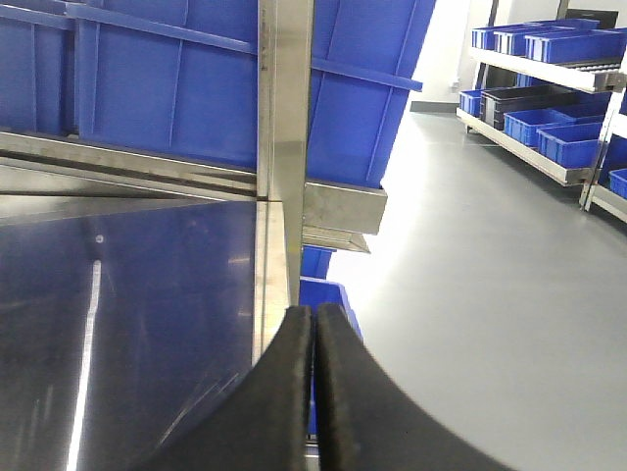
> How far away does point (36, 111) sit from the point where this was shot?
Point (36, 111) lies at roughly 0.68 meters from the camera.
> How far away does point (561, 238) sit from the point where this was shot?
Point (561, 238) lies at roughly 2.52 meters from the camera.
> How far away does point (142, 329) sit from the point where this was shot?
Point (142, 329) lies at roughly 0.38 meters from the camera.
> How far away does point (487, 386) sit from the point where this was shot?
Point (487, 386) lies at roughly 1.48 meters from the camera.
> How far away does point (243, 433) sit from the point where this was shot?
Point (243, 433) lies at roughly 0.07 meters from the camera.
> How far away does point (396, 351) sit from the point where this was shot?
Point (396, 351) lies at roughly 1.61 meters from the camera.
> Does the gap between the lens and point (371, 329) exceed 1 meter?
Yes
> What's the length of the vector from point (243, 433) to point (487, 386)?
Between point (243, 433) and point (487, 386), the distance is 1.59 meters.
